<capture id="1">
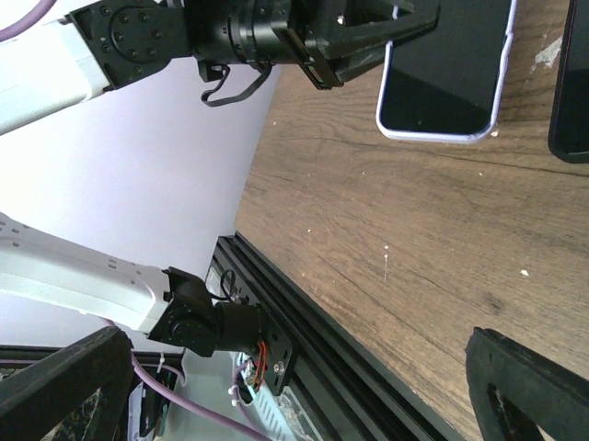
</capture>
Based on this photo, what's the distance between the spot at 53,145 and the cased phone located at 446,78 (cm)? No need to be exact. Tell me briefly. Close to 62cm.
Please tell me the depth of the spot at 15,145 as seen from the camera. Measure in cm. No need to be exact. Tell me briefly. Roughly 58cm.
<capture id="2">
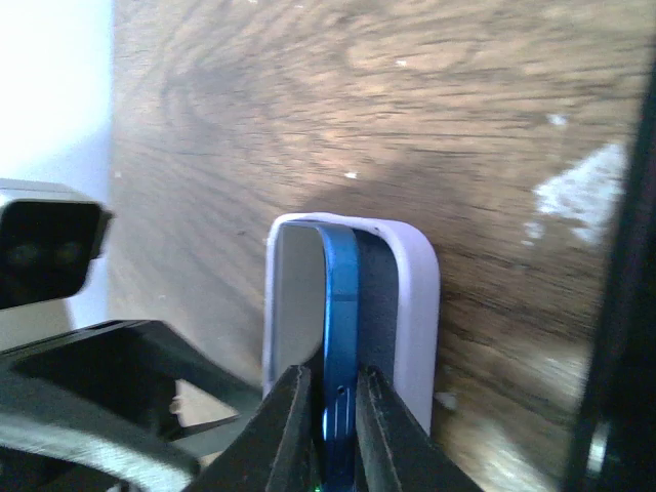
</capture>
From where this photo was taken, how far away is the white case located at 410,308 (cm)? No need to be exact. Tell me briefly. It's about 9cm away.
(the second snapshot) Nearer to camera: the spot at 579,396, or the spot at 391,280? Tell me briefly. That's the spot at 579,396.
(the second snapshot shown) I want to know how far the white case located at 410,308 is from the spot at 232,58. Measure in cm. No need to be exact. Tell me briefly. The distance is about 16cm.
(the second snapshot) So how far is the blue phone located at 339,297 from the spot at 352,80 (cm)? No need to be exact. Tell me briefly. approx 8cm
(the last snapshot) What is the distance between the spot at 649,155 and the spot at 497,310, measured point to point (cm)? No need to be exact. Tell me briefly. approx 4cm
